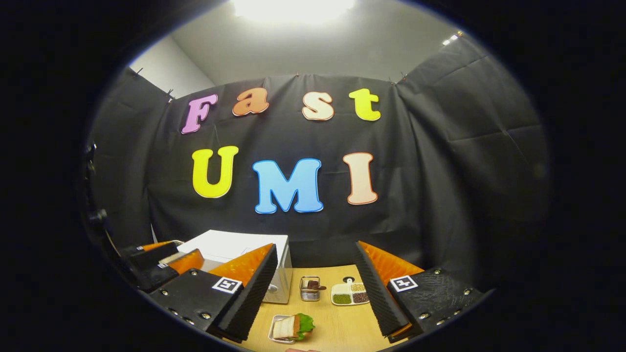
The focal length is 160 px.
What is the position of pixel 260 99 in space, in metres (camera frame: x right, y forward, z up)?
(-0.318, 0.778, 0.540)

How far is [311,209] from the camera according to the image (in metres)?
0.796

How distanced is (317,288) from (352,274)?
0.348 metres

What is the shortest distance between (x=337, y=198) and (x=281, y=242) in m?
0.384

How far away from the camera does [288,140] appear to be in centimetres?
79.7

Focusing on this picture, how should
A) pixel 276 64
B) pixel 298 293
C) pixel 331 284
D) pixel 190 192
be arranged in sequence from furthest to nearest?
pixel 276 64, pixel 190 192, pixel 331 284, pixel 298 293

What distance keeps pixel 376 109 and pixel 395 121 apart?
155 mm

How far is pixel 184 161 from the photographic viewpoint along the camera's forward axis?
0.697m

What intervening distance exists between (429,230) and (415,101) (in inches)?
34.45

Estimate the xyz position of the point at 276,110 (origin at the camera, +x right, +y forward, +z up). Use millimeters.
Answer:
(-215, 793, 451)

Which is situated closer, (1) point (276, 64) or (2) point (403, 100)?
(2) point (403, 100)

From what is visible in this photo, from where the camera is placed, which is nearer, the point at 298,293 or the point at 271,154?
the point at 298,293

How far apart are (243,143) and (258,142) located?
0.280 feet

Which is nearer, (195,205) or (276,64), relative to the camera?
(195,205)

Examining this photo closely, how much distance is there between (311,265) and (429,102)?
125.2 cm

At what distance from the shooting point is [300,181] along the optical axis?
800 mm

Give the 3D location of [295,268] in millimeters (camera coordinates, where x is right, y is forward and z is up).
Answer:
(-105, 726, -553)

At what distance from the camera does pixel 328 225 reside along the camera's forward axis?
788 millimetres

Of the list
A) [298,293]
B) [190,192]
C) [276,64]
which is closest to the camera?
[298,293]

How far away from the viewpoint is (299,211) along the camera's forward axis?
789mm

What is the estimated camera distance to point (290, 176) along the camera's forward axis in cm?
79.6

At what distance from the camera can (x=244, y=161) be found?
76.4cm

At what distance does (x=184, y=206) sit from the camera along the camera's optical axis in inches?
26.73
